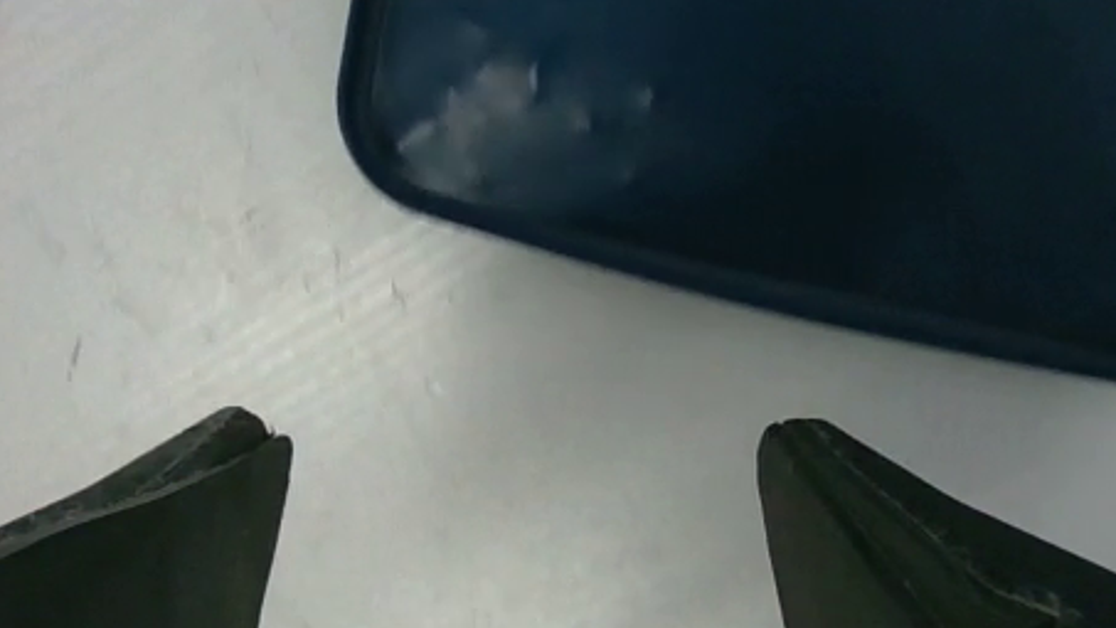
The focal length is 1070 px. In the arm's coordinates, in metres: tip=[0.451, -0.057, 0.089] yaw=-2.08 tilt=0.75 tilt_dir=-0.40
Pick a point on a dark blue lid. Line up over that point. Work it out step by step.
Dark blue lid: pixel (870, 6)
Where the gripper would land: (561, 339)
Error right in the image ~ 0.061 m
Error up in the image ~ 0.069 m
Image right, in the arm's axes = (cos(yaw), sin(yaw)) = (cos(-2.08), sin(-2.08)) = (-0.487, -0.873)
Image up, in the arm's axes = (-sin(yaw), cos(yaw)) = (0.873, -0.487)
Move = error right * image right + error up * image up = 0.061 * (-0.487, -0.873) + 0.069 * (0.873, -0.487) = (0.031, -0.087) m
New position = tip + move = (0.451, -0.057) + (0.031, -0.087) = (0.482, -0.144) m
Distance to move = sqrt(0.031**2 + (-0.087)**2) = 0.092 m
Lined up already (within 0.02 m)? 0.092 >= 0.02, so no
